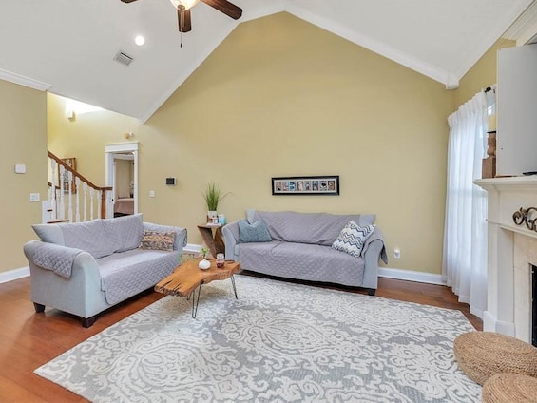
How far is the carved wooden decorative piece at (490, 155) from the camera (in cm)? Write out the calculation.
Edges: (489, 131), (489, 178)
Physical size ≈ 35.5 cm
Size in the image = 178 - 131 = 47 px
Focal length ≈ 280 px
Depth = focal length * physical size / size in the image = 280 * 35.5 / 47 = 211.5 cm
